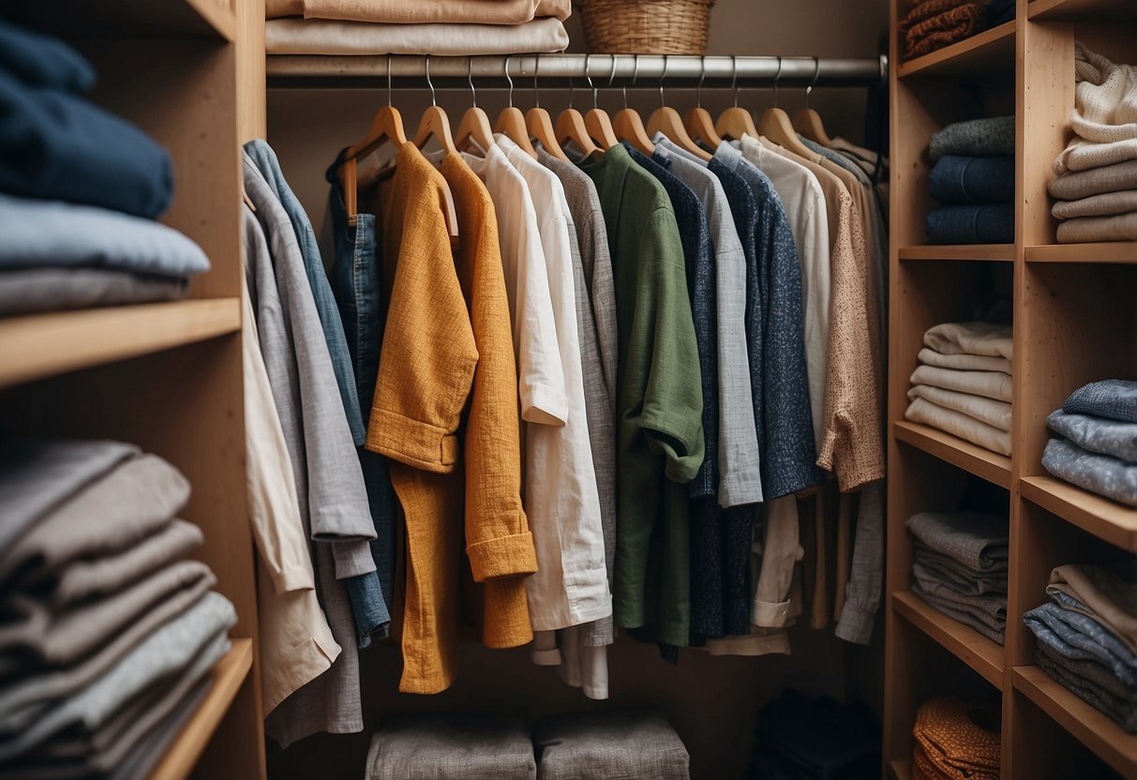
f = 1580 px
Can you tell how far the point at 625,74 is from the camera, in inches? 109.9 inches
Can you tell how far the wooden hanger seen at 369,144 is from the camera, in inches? 107.4 inches
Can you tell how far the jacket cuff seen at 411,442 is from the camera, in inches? 96.0 inches
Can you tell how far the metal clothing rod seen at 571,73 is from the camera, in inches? 109.4 inches
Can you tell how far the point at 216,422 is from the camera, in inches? 78.7 inches
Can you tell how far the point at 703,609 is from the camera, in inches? 105.1 inches
